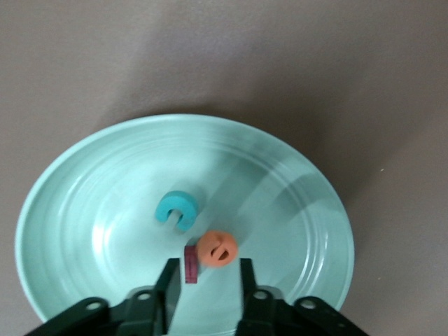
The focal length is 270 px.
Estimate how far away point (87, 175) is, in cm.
14.9
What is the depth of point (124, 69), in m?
0.14
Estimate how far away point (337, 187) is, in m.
0.17
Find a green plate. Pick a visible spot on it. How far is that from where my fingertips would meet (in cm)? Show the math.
Where the fingertips would meet: pixel (209, 273), depth: about 16.4 cm
Green plate: pixel (294, 189), depth: about 15.5 cm
Ahead = object depth - fingertip depth = 15.5 - 16.4 = -0.9 cm
Right of the fingertips: about 4.9 cm
Down from the fingertips: about -5.2 cm
Straight-line distance = sqrt(ahead^2 + right^2 + down^2) = sqrt((-0.9)^2 + 4.9^2 + (-5.2)^2) = 7.2 cm
